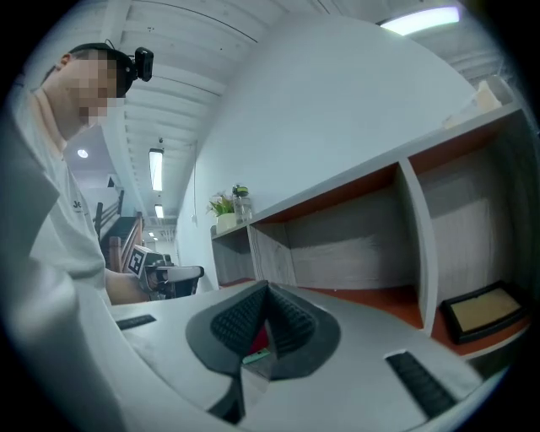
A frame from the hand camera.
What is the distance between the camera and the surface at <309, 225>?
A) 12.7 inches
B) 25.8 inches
A
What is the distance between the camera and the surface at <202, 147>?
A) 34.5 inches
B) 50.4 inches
B
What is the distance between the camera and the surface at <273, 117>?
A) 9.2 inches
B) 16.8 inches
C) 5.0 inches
B
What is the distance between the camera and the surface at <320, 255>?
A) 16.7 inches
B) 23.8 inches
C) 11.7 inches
C
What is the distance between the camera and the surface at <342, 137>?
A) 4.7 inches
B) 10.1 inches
B
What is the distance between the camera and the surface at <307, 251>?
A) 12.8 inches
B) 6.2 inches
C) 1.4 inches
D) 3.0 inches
A
